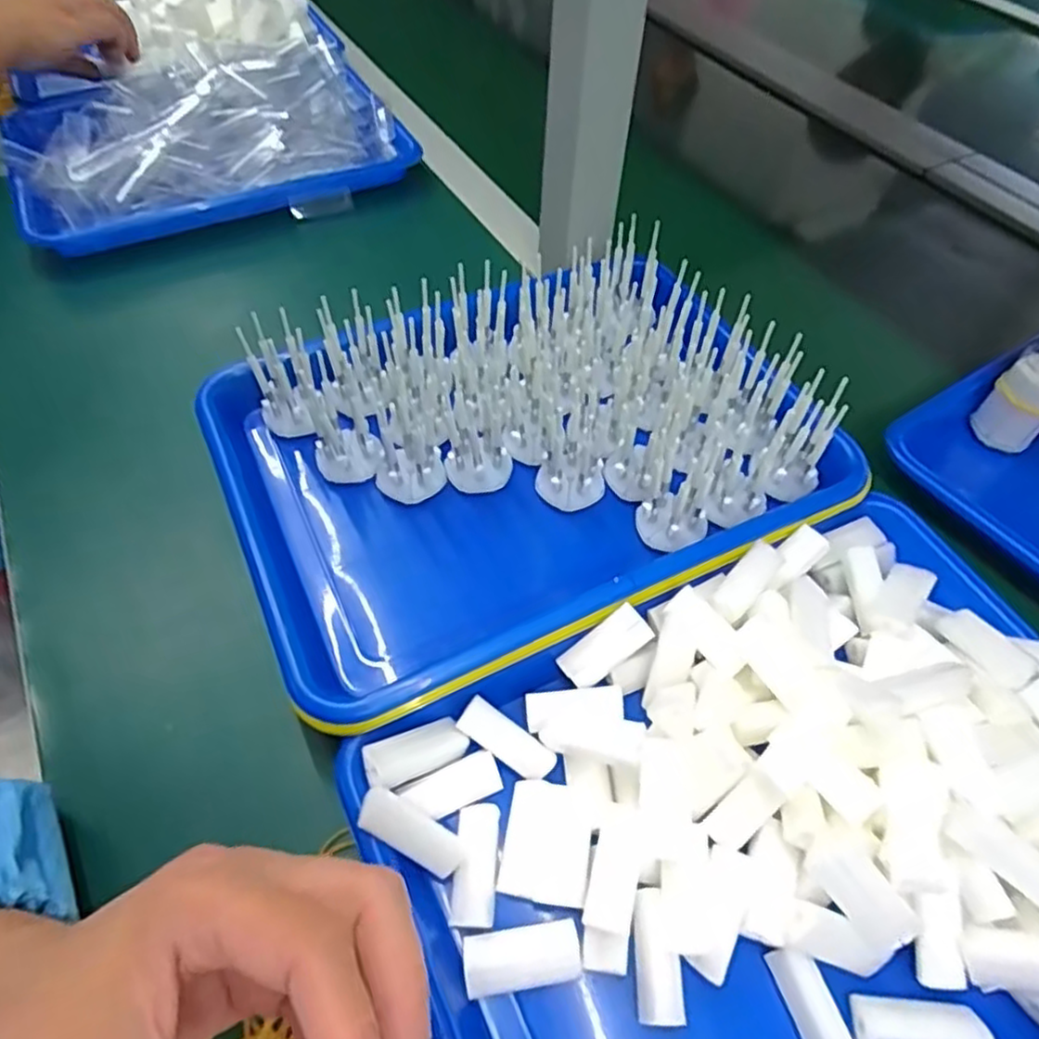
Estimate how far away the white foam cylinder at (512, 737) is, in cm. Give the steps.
Edge pixels: (464, 709), (549, 773)
Physical size ≈ 4.8 cm
Apparent size = √((549 − 464)² + (773 − 709)²) = 106 px
Focal length ≈ 690 px
Distance from the camera = focal length × physical size ÷ apparent size = 690 × 4.8 ÷ 106 = 31.2 cm
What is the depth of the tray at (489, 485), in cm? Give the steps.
Edge pixels: (249, 575), (847, 383)
Physical size ≈ 36.6 cm
Apparent size = √((847 − 249)² + (575 − 383)²) = 628 px
Distance from the camera = focal length × physical size ÷ apparent size = 690 × 36.6 ÷ 628 = 40.2 cm
